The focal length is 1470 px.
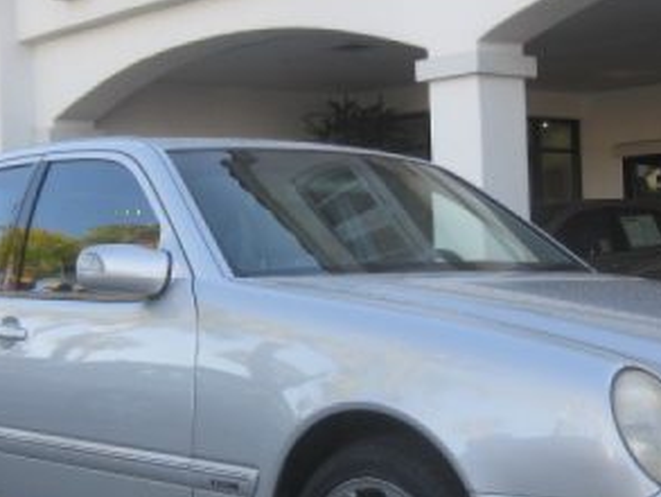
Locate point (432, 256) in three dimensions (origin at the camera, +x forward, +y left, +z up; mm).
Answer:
(4837, -335, -26)

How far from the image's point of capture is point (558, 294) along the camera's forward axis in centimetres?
428

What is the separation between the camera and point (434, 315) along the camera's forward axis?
389cm

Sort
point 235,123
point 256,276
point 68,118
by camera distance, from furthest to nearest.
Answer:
point 235,123 → point 68,118 → point 256,276

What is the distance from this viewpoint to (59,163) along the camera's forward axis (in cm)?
535

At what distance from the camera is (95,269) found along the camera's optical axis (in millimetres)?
4425

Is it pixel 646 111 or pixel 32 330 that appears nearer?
pixel 32 330

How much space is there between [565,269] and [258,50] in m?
10.2

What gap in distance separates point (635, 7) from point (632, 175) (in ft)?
21.2

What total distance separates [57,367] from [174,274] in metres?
0.57

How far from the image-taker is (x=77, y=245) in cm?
507

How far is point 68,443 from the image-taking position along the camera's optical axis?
4.71m

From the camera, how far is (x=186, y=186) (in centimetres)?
474

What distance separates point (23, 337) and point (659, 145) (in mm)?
14224

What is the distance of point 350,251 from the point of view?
4.67 m

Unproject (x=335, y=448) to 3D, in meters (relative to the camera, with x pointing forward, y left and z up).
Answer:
(3.97, -0.01, -0.54)

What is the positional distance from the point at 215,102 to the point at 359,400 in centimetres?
1400

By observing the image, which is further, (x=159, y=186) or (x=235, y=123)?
(x=235, y=123)

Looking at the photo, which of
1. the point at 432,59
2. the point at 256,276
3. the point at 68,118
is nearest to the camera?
the point at 256,276

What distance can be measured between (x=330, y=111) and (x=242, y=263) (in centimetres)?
1415

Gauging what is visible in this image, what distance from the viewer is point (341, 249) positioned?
15.3 ft

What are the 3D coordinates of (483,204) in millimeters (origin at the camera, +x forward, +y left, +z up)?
(5503, -576, 165)

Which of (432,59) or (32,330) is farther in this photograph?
(432,59)
